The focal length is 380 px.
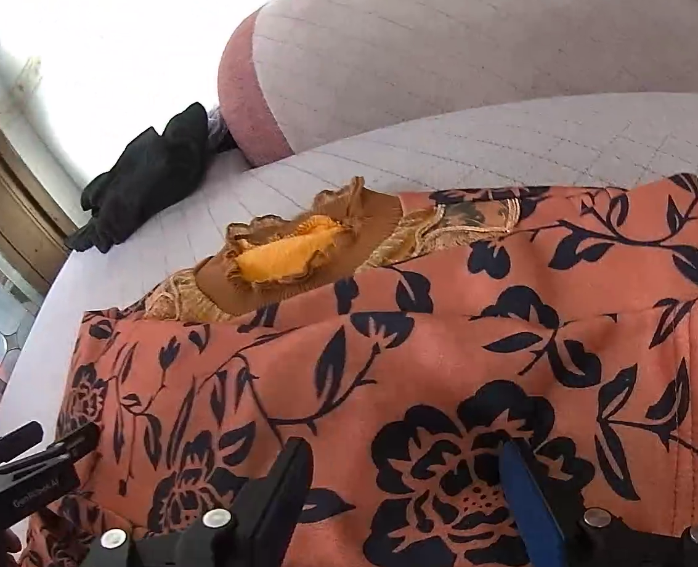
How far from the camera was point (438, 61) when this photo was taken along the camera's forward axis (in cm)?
34.6

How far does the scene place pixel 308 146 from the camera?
448 mm

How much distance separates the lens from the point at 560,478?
3.62 inches

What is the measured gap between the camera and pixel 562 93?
1.049 ft

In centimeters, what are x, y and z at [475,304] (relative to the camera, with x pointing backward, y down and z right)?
(-14.5, 0.8, 5.0)

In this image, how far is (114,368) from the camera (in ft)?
0.74

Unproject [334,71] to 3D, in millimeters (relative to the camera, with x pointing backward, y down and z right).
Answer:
(-383, -241, -23)

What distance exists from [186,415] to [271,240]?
13.2 centimetres

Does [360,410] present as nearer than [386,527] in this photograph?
No

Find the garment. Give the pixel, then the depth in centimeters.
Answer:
(458, 340), 13.0 centimeters

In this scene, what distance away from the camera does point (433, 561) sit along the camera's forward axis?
0.09 m

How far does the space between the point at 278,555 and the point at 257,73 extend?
1.568 feet

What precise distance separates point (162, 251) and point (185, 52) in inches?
21.72

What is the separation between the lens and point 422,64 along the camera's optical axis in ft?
1.15

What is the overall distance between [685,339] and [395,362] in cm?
10.5

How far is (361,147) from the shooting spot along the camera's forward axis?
35.4 centimetres

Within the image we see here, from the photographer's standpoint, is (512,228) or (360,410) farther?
(512,228)
